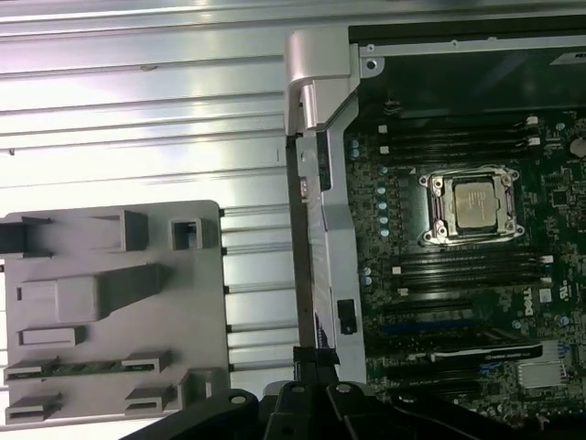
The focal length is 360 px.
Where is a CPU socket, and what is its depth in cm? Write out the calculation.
Location: (471, 199)
Edges: (430, 209), (514, 202)
Span in pixels = √((514 − 430)² + (209 − 202)²) = 84 px
Physical span ≈ 8.5 cm
Depth = focal length × physical span ÷ span in pixels = 360 × 8.5 ÷ 84 = 36.4 cm
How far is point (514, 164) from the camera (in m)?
0.363
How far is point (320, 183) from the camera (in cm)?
22.4
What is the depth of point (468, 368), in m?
0.352
